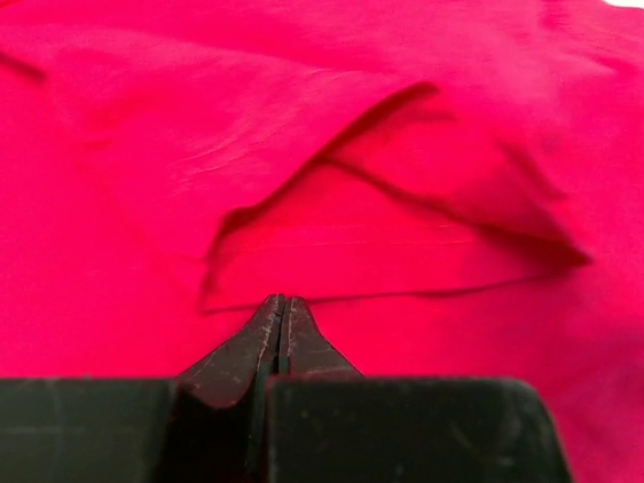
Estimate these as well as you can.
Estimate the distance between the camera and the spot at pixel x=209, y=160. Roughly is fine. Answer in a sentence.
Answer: I'd say 0.14 m.
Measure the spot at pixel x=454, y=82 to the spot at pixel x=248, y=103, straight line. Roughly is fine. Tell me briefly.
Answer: Close to 0.07 m.
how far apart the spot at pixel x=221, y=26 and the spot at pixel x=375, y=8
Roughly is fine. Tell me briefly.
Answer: About 0.06 m, straight-line.
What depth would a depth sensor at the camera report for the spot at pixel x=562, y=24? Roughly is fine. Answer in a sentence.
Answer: I'd estimate 0.19 m.
